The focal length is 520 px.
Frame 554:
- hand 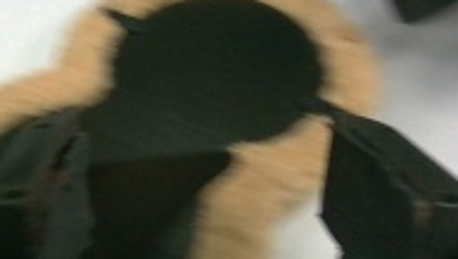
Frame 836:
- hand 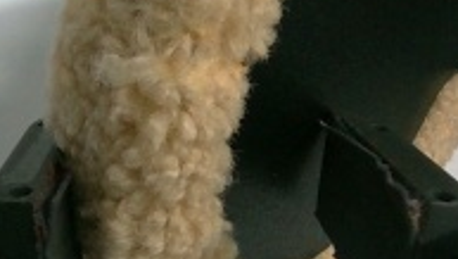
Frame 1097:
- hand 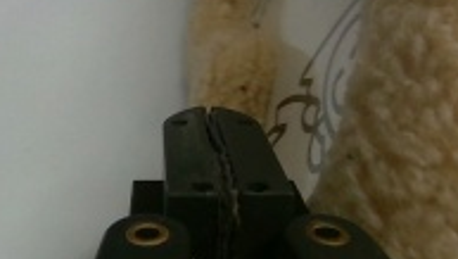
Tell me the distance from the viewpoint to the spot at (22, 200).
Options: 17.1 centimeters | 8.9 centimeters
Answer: 17.1 centimeters
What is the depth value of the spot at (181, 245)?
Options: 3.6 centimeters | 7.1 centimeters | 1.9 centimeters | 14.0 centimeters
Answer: 7.1 centimeters
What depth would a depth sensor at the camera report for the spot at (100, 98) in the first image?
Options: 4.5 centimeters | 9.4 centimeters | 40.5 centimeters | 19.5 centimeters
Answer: 19.5 centimeters
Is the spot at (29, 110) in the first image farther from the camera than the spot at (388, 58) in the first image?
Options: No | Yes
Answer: No
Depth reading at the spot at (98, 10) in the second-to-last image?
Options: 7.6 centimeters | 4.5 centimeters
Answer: 7.6 centimeters
